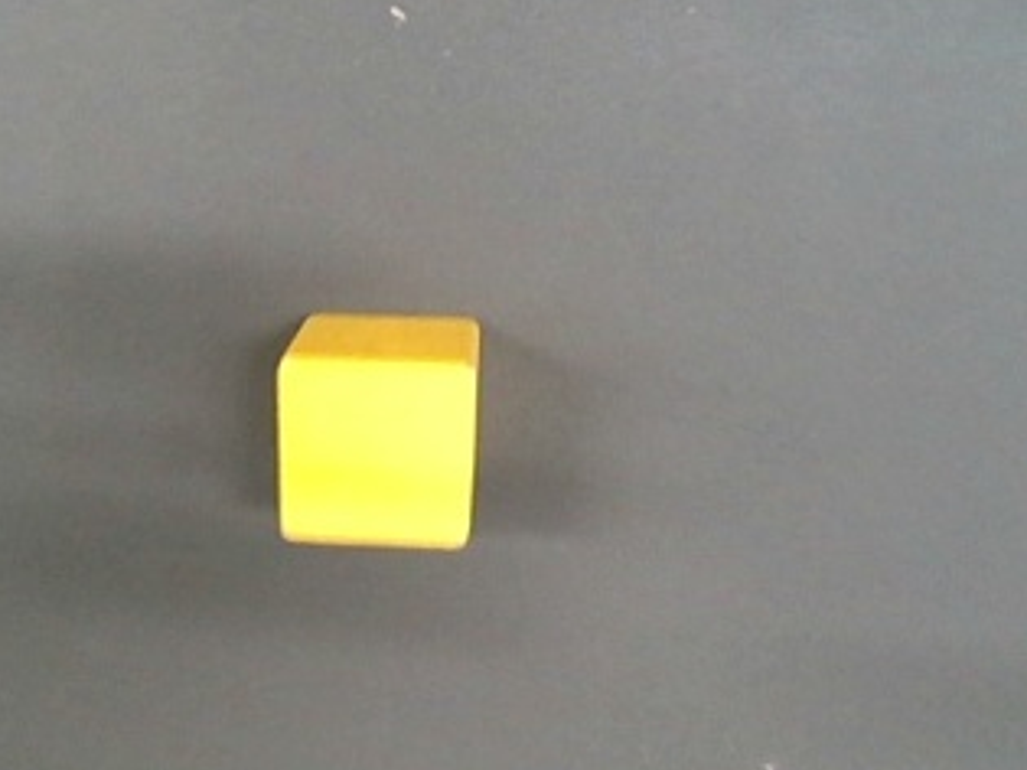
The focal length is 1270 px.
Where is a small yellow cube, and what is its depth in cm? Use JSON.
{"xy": [376, 386], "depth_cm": 30.9}
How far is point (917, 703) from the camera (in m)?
0.38
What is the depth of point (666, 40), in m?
0.33
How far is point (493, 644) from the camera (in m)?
0.39
